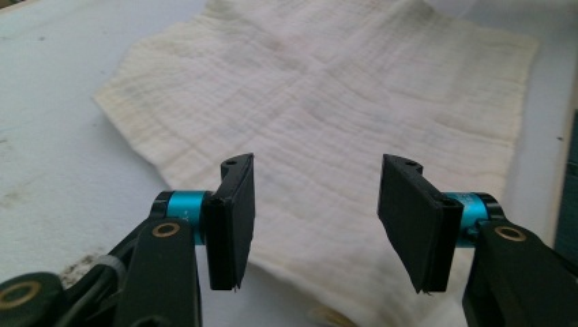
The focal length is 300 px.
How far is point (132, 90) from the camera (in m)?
0.224
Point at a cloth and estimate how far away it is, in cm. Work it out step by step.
Location: (319, 85)
Edges: (109, 81), (501, 195)
Apparent size = √((501 - 109)² + (195 - 81)²) = 408 px
Physical size ≈ 27.9 cm
Distance from the camera = focal length · physical size / apparent size = 300 · 27.9 / 408 = 20.5 cm
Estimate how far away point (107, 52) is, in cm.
26.2
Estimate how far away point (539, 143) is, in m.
0.183
